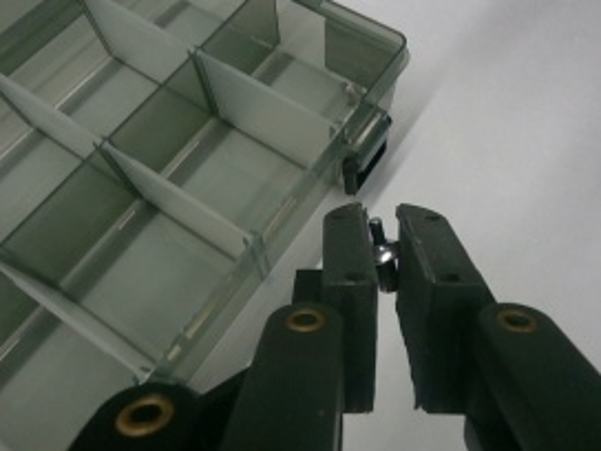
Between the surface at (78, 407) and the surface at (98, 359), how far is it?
Close to 1.6 centimeters.
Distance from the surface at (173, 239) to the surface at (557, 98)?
Around 18.2 centimeters, point to point.
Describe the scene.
A black two-fingered gripper holds a small shiny metal piece that looks like a screw. Beside it, a clear, greenish plastic box divided into compartments sits on a plain white surface. The compartments in view look empty.
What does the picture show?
A black gripper holding a small metal part next to a clear compartment box on a white surface.
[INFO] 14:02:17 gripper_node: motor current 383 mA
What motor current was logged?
383 mA
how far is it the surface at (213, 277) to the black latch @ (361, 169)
Straight line: 7.0 centimeters.
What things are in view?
A black gripper, a small metal screw-like part, a clear divided plastic box with a black latch, and a white surface.
